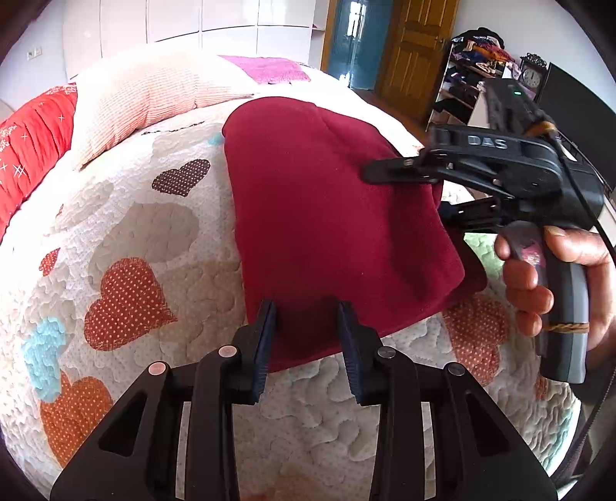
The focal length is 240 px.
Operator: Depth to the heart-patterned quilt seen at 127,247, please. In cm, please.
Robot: 18.9 cm
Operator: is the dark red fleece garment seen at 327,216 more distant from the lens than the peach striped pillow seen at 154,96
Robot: No
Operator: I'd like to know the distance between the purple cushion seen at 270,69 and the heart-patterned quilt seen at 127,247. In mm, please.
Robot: 658 mm
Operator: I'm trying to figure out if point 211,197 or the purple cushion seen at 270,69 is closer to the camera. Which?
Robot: Point 211,197
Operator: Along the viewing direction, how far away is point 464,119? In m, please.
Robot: 1.387 m
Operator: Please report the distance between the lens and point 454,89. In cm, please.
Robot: 133.9 cm
